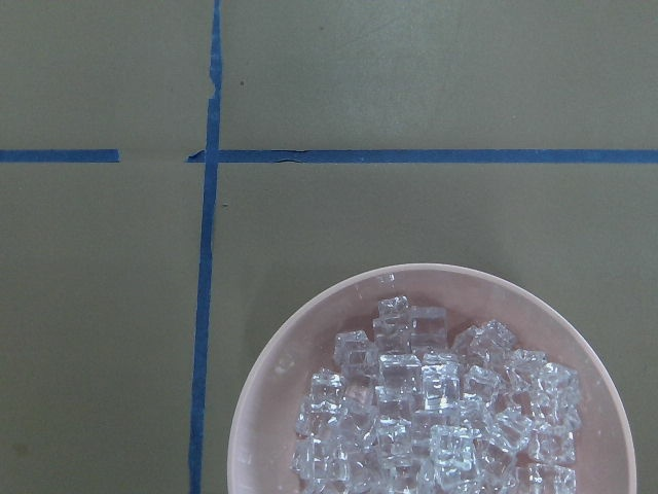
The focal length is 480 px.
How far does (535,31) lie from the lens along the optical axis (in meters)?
0.363

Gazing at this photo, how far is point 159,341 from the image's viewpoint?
0.351m

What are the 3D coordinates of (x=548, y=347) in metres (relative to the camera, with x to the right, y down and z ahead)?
(0.124, 0.058, 0.270)

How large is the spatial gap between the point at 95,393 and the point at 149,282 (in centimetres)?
9.0

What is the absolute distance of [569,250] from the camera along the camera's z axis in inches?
13.58

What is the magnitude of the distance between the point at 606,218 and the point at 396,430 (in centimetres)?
21.6

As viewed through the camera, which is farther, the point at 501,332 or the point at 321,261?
the point at 321,261

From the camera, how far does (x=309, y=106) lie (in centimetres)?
36.5

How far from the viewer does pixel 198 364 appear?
0.347 meters

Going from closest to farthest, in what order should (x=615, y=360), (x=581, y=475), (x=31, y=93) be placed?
(x=581, y=475), (x=615, y=360), (x=31, y=93)

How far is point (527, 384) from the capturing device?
11.04 inches

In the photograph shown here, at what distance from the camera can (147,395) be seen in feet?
1.138

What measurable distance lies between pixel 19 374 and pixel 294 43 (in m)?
0.326

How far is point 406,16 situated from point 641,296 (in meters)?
0.271

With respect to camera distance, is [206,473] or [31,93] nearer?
[206,473]

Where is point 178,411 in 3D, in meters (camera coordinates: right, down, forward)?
(-0.110, 0.120, 0.344)

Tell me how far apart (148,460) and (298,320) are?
18.5cm

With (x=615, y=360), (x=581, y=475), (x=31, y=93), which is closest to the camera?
(x=581, y=475)

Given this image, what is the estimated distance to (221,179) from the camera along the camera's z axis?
362 mm

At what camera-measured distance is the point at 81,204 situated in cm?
36.5

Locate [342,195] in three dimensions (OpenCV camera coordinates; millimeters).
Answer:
(10, -38, 356)

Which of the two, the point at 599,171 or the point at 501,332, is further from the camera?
the point at 599,171

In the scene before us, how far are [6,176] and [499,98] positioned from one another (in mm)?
385
